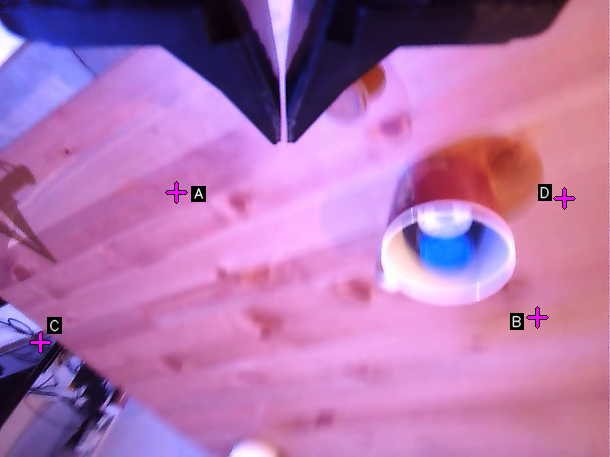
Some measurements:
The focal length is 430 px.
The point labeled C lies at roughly 1.445 m from the camera.
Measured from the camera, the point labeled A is 0.408 m away.
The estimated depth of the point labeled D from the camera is 0.333 m.
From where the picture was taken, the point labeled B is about 0.420 m away.
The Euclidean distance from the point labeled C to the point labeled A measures 1.351 m.
